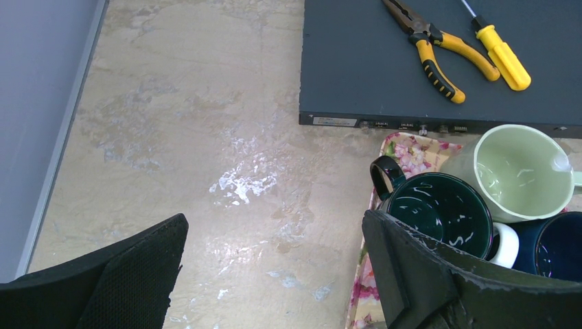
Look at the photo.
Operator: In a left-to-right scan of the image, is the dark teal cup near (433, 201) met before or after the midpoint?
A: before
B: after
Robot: B
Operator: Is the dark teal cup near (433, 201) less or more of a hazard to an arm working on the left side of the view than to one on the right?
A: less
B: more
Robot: A
